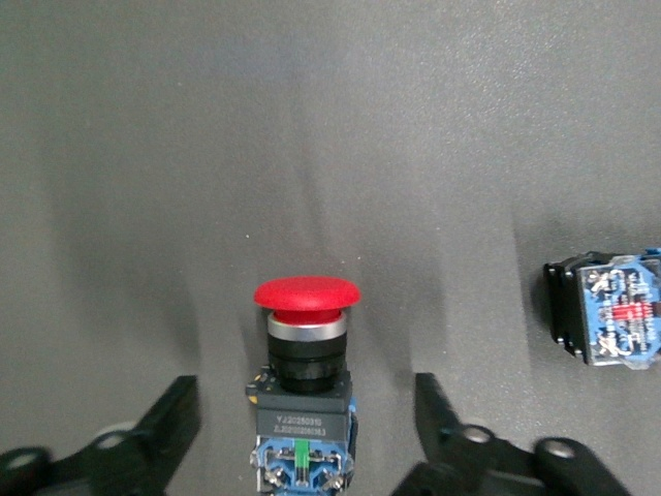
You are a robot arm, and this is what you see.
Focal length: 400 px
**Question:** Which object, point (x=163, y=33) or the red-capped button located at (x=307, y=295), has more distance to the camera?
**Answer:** Point (x=163, y=33) sits farther back.

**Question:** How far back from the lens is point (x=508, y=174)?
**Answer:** 156 mm or so.

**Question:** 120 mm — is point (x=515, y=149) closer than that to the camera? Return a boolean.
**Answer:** false

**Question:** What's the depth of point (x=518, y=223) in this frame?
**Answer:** Looks like 157 mm.

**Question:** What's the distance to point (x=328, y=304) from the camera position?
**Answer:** 136 mm.

